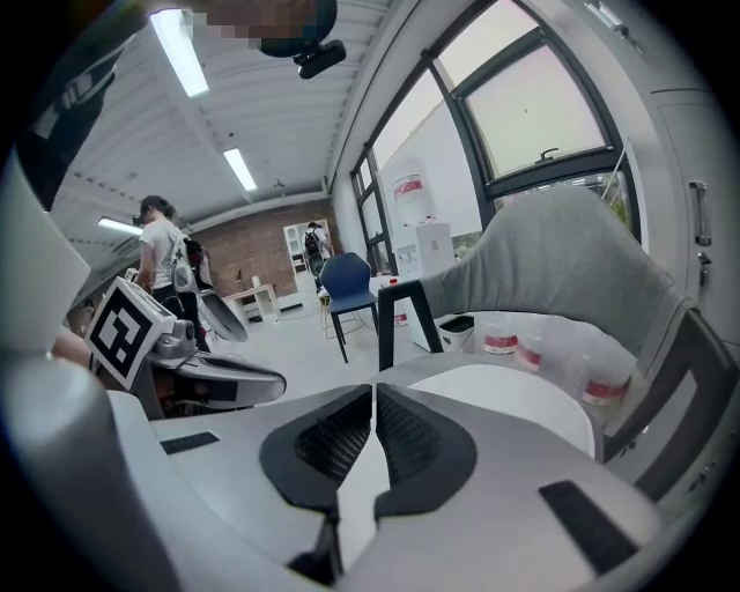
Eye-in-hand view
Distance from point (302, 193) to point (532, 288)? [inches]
180.7 inches.
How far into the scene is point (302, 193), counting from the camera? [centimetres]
360.3 centimetres.
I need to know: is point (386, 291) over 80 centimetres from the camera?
Nope.
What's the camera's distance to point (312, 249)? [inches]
134.0 inches.
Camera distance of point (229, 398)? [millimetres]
106 millimetres.
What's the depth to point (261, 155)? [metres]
2.148 metres.
